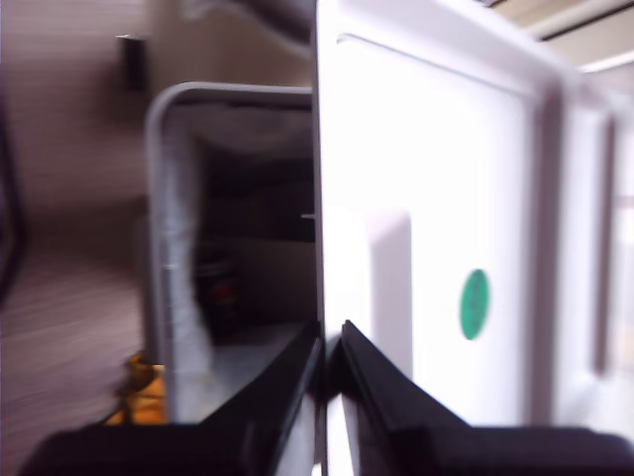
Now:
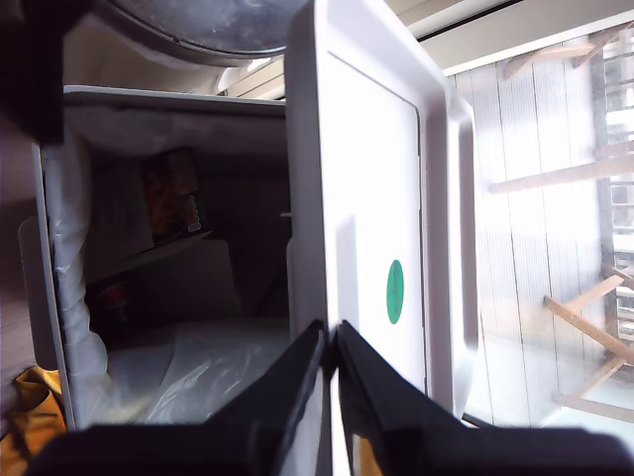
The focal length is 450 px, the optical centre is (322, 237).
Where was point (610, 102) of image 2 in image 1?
out of view
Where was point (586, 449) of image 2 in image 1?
on the gripper
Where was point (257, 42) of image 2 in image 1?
hidden
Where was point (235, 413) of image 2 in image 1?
on the gripper
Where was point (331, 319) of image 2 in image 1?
moved
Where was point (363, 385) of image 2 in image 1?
on the gripper
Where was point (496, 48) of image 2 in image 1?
out of view
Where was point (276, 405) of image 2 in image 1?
on the gripper
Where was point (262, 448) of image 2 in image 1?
on the gripper
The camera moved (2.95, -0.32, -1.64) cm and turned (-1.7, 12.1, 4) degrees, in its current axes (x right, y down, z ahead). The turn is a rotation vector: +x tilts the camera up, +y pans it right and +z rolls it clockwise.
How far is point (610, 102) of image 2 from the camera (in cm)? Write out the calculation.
Match in image 1: out of view, so can't triangulate
Depth by eye ≈ 47.2 cm
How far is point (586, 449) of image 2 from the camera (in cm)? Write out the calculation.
Match in image 1: it moves with the camera, so can't triangulate
Depth by eye ≈ 5.3 cm
